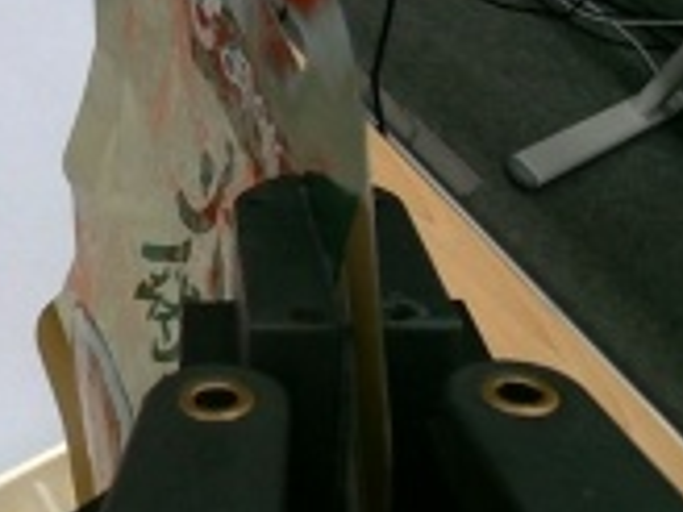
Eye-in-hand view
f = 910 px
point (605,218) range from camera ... 159.3 cm
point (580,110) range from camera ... 174.4 cm
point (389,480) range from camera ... 8.0 cm
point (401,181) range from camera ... 50.8 cm
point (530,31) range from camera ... 183.8 cm
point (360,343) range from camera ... 8.1 cm
